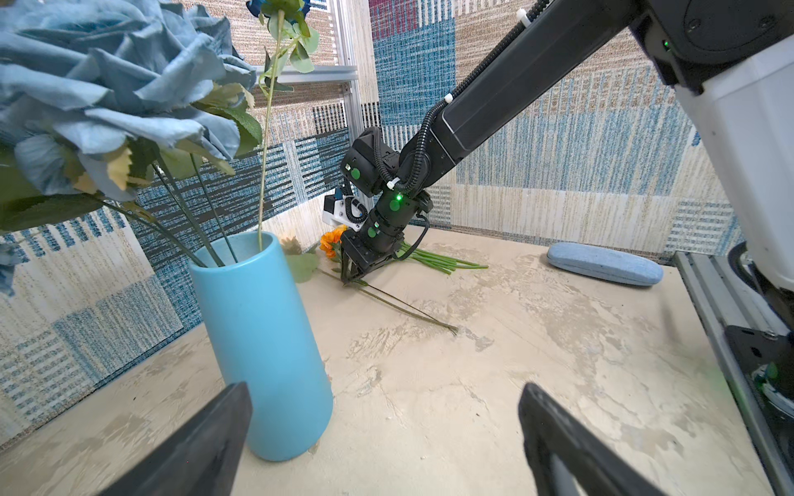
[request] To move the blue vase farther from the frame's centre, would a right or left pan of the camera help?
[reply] right
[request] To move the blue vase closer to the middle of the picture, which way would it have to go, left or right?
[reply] right
